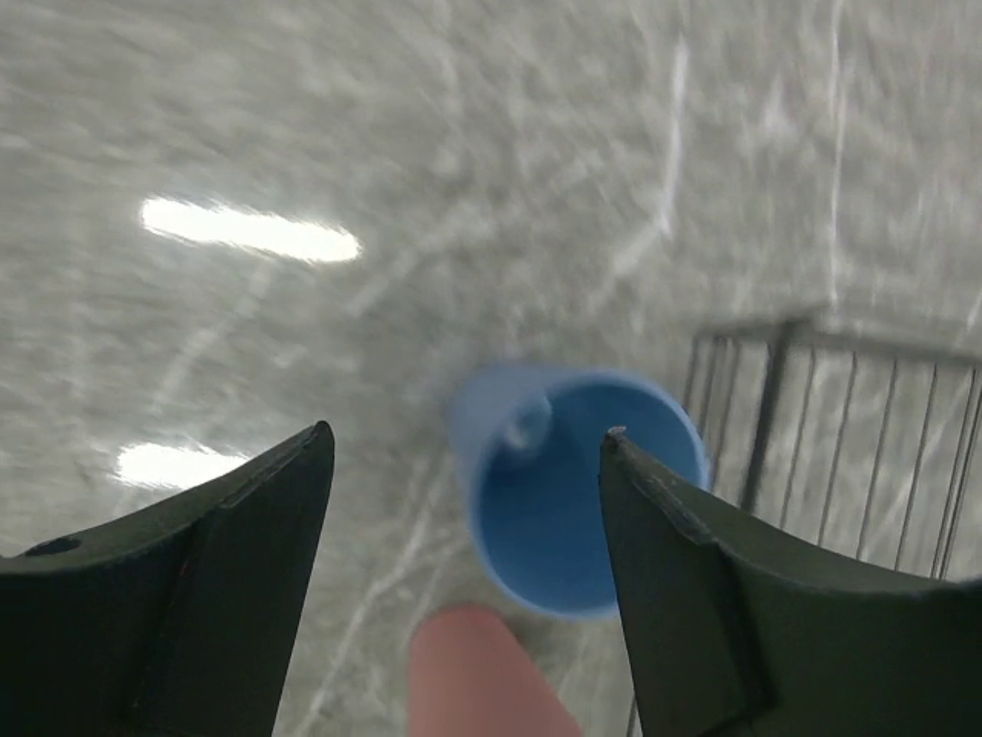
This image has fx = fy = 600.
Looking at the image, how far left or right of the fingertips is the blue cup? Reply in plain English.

The off-center distance of the blue cup from the gripper centerline is 2.6 cm right.

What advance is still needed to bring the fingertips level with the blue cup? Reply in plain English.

The gripper's remaining advance to be level with the blue cup is 10.0 cm.

